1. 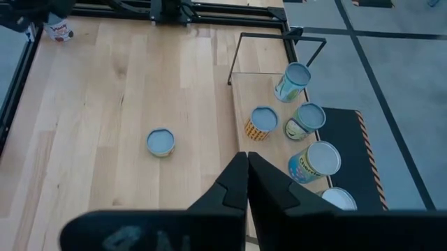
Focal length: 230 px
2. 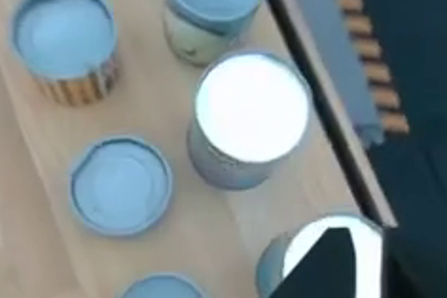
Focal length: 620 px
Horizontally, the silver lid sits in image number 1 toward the right.
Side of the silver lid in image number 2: left.
